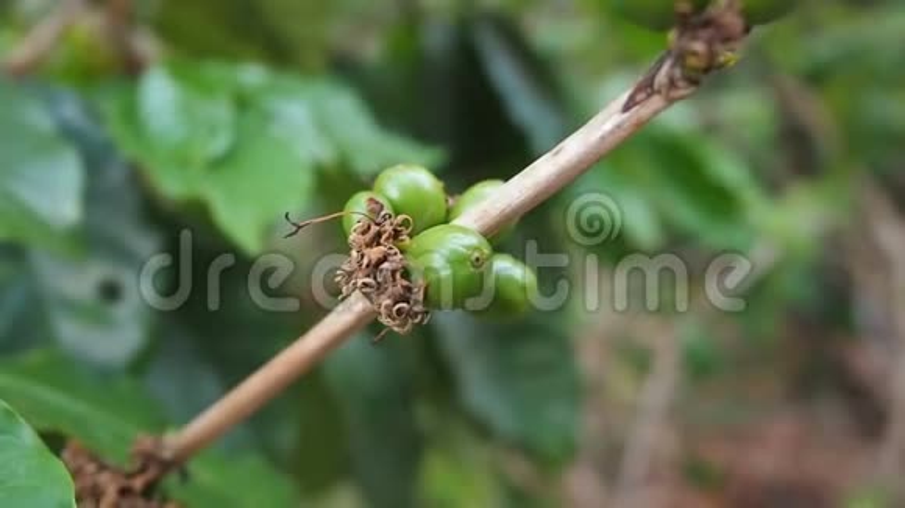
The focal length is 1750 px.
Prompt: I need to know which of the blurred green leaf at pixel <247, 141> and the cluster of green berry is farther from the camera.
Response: blurred green leaf

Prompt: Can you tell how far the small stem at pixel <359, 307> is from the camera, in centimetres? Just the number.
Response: 25.4

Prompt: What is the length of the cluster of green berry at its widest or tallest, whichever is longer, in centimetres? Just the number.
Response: 2.9

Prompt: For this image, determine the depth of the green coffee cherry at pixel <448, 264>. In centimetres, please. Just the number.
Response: 24.0

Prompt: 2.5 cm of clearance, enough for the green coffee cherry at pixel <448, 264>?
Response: yep

